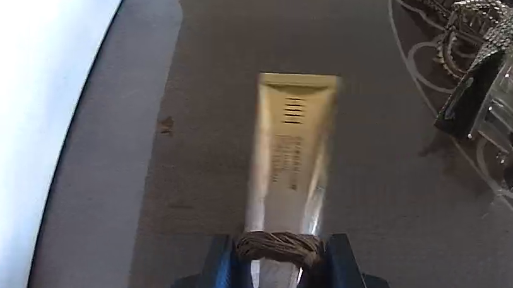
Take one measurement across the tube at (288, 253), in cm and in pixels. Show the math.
Real size ≈ 2.5 cm
Edge pixels: (236, 246), (320, 258)
Size in the image = √((320 - 236)² + (258 - 246)²) = 85 px
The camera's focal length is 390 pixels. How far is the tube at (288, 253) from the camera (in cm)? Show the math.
Depth = focal length × real size / size in the image = 390 × 2.5 / 85 = 11.5 cm
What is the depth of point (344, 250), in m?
0.108
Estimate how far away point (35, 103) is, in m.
0.129
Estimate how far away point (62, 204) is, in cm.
14.5
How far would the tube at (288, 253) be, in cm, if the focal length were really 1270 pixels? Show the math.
Depth = focal length × real size / size in the image = 1270 × 2.5 / 85 = 37.4 cm
